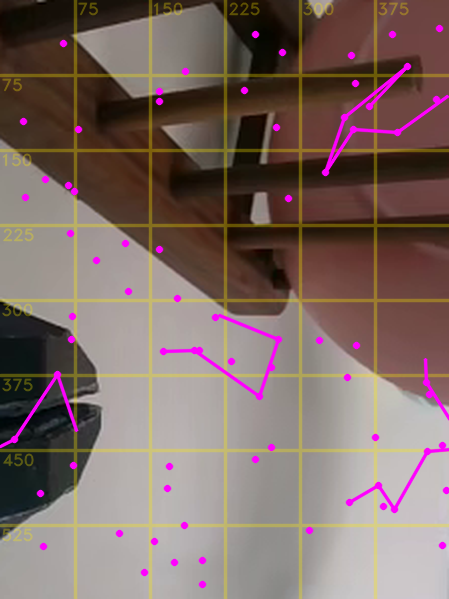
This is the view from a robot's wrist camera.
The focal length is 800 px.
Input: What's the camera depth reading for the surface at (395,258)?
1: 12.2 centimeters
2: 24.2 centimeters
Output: 2: 24.2 centimeters
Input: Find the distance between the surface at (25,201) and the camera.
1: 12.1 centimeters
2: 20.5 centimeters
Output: 2: 20.5 centimeters
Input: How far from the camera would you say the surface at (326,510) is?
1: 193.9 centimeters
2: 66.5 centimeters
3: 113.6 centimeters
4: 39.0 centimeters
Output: 4: 39.0 centimeters
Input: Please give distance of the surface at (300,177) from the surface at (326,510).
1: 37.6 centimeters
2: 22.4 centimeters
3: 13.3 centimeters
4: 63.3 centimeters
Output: 2: 22.4 centimeters
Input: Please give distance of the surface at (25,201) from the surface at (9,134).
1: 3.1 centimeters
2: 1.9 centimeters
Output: 2: 1.9 centimeters
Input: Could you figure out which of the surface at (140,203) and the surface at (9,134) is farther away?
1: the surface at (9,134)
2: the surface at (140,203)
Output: 2: the surface at (140,203)
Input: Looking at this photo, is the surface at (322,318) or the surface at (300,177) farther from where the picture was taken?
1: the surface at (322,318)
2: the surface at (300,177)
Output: 1: the surface at (322,318)
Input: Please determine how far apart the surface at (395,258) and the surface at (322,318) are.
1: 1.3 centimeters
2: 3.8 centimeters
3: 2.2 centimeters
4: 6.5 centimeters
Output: 2: 3.8 centimeters
